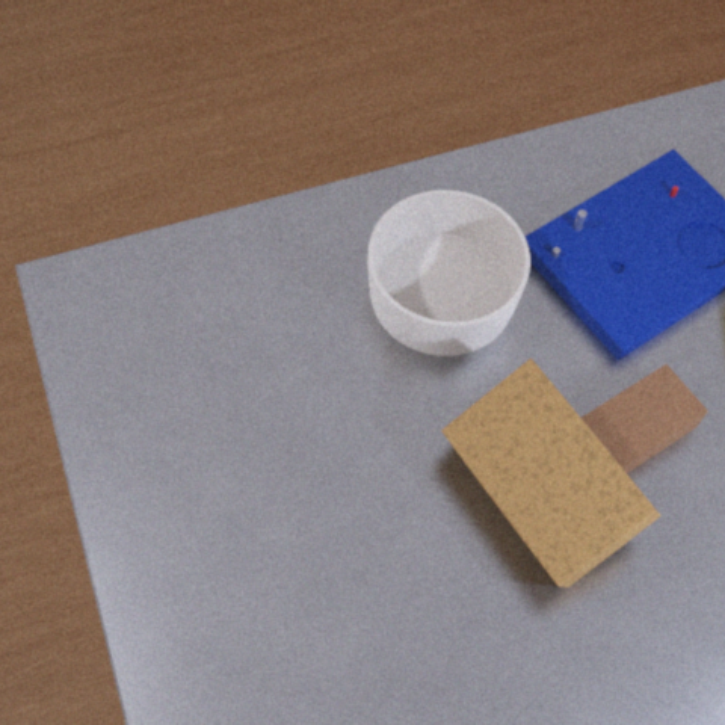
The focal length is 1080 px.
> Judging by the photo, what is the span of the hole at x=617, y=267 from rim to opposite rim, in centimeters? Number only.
1.2
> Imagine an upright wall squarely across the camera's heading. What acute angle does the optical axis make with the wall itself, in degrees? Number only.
28
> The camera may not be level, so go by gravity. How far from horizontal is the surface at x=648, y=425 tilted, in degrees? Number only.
0
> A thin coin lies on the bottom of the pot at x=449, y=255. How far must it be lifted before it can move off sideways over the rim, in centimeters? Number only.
5.2
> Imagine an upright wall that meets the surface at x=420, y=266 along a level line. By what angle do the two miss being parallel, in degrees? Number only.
90
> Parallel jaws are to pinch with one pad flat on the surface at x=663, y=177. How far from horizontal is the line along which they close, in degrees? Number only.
90
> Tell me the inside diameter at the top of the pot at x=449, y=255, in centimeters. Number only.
12.2
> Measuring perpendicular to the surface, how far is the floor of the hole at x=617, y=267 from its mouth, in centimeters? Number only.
0.4
